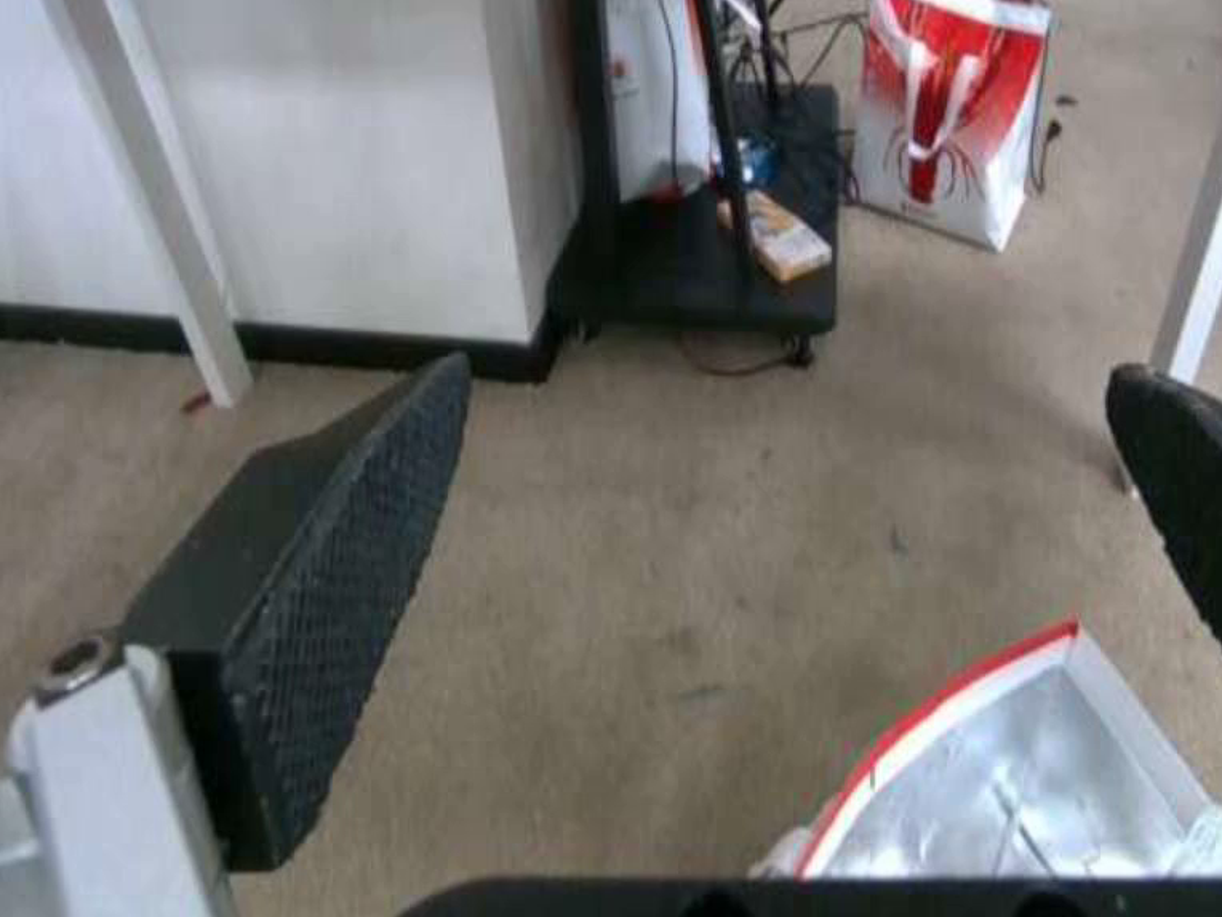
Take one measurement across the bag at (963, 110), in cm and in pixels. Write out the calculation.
True size ≈ 28.2 cm
Edge pixels: (861, 96), (1035, 120)
Size in pixels = √((1035 - 861)² + (120 - 96)²) = 176 px
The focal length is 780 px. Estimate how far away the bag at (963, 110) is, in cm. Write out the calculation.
Depth = focal length × true size / size in pixels = 780 × 28.2 / 176 = 125.0 cm
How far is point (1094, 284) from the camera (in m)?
1.231
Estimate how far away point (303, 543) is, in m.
0.077
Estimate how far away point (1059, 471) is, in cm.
95.1
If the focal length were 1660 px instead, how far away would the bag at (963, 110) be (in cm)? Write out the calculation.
Depth = focal length × true size / size in pixels = 1660 × 28.2 / 176 = 266.0 cm
